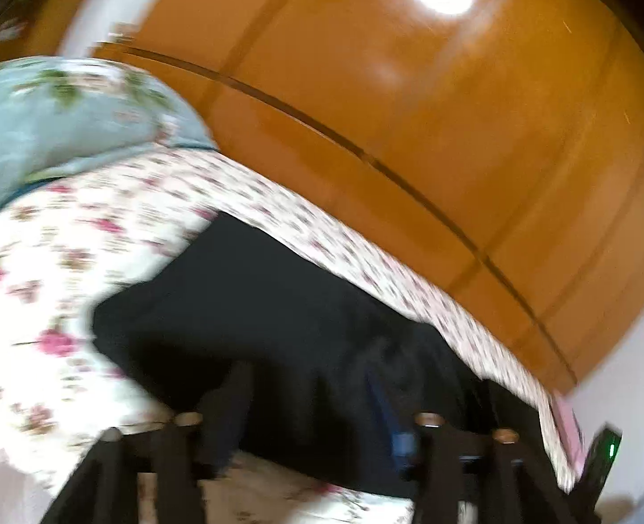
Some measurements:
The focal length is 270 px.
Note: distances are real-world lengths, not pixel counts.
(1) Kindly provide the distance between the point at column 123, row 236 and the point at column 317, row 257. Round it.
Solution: 0.23 metres
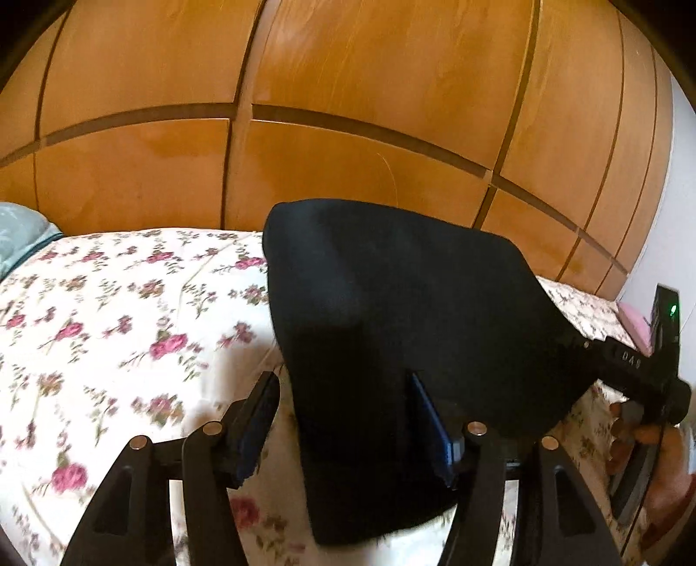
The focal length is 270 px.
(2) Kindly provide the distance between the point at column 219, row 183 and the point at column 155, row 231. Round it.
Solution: 0.10 metres
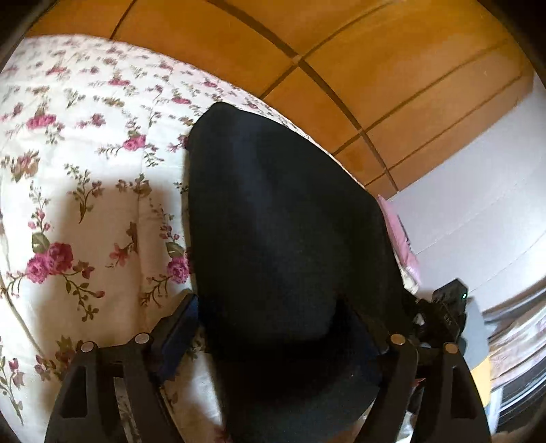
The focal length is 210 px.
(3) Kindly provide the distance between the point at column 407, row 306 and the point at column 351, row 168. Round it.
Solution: 0.69 metres
